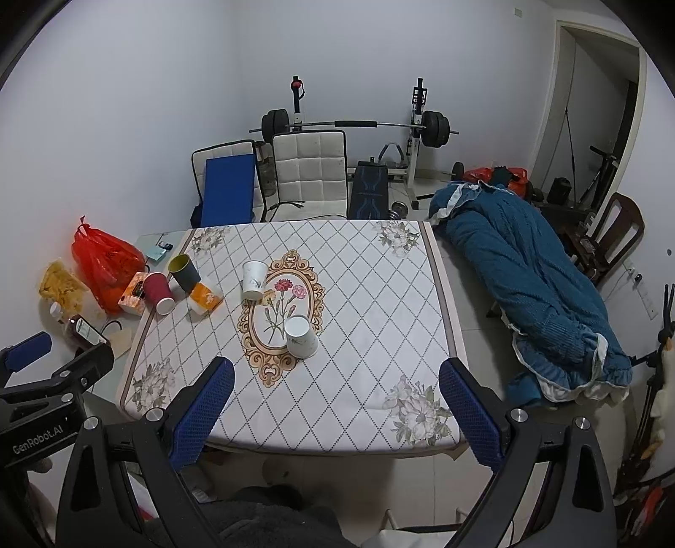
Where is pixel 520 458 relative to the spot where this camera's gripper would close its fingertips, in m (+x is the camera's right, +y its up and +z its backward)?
(0.054, -0.015, 0.080)

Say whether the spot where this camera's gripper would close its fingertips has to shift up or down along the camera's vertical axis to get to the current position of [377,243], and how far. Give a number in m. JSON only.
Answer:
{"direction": "up", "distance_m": 0.162}

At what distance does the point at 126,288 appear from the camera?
2.058ft

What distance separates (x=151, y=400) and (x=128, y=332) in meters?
0.252

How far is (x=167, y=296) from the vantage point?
1.985ft

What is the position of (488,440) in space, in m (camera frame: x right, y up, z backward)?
(0.054, -0.055, -0.067)

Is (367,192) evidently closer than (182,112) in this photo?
No

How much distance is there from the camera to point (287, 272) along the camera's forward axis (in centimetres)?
70.8

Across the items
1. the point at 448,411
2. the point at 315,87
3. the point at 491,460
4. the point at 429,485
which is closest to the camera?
the point at 491,460

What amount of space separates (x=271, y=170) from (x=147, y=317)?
187.2cm

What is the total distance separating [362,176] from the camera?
205.1 centimetres

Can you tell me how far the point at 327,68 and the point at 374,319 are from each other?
6.926ft

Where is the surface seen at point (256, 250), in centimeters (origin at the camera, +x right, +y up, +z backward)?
(-24.2, 10.6, -76.9)

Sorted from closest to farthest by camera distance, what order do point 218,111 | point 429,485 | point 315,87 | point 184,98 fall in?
point 429,485
point 184,98
point 218,111
point 315,87

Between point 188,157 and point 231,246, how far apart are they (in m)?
0.862

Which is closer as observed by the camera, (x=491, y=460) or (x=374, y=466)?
(x=491, y=460)

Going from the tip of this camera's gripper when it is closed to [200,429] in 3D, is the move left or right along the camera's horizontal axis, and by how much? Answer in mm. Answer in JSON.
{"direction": "left", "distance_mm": 53}

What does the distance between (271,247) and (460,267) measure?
1.344 meters

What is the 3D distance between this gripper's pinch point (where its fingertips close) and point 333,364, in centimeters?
43.0

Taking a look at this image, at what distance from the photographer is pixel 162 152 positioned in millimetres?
927

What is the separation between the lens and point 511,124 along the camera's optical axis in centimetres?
178.3

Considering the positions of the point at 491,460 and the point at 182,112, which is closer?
the point at 491,460

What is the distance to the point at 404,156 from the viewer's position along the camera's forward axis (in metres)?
2.210

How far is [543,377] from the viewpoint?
0.782 m

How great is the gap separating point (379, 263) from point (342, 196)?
2.790 feet

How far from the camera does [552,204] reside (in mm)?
2211

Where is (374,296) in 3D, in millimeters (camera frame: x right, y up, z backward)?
(98, -28, -646)
